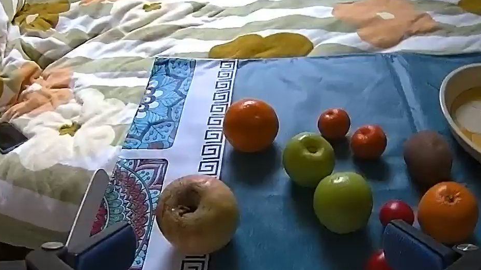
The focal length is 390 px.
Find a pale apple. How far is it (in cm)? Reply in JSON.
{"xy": [307, 153], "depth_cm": 37.0}
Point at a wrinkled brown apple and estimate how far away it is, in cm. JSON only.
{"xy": [198, 214], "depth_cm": 31.9}
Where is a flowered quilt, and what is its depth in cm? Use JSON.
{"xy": [60, 63], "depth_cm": 103.3}
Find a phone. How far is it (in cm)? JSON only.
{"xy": [3, 135], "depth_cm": 81.1}
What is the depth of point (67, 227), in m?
0.686
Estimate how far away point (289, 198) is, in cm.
39.0
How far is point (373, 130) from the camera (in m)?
0.404
